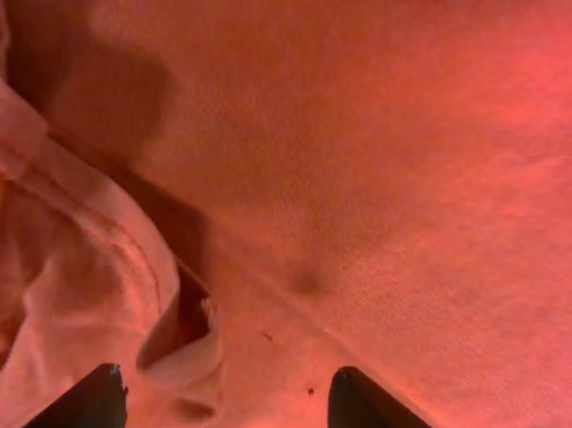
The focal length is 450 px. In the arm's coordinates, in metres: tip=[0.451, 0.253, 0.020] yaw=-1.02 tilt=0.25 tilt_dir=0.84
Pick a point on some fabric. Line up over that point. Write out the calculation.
Fabric: pixel (377, 142)
Going straight down, the gripper lands at: (232, 337)
Error right in the image ≈ 0.034 m
Error up in the image ≈ 0.052 m
Image right, in the arm's axes = (cos(yaw), sin(yaw)) = (cos(-1.02), sin(-1.02)) = (0.523, -0.852)
Image up, in the arm's axes = (-sin(yaw), cos(yaw)) = (0.852, 0.523)
Move = error right * image right + error up * image up = 0.034 * (0.523, -0.852) + 0.052 * (0.852, 0.523) = (0.062, -0.002) m
New position = tip + move = (0.451, 0.253) + (0.062, -0.002) = (0.513, 0.251) m
Length of the move = sqrt(0.062^2 + (-0.002)^2) = 0.062 m
Already lined up (within 0.02 m)? 0.062 >= 0.02, so no
